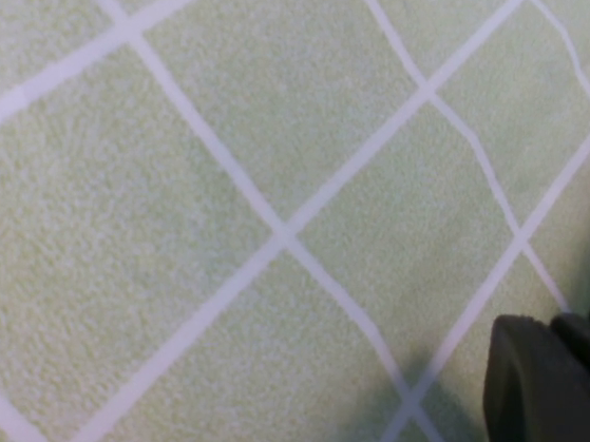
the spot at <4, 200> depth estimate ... 8cm
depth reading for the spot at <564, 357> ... 9cm
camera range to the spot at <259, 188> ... 10cm
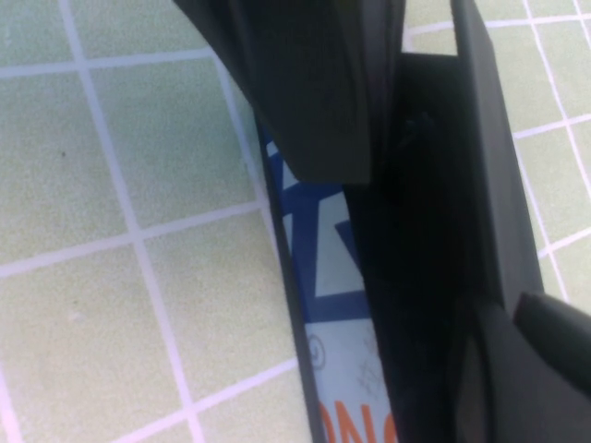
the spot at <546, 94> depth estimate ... 23cm
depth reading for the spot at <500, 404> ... 7cm
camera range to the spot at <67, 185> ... 14cm
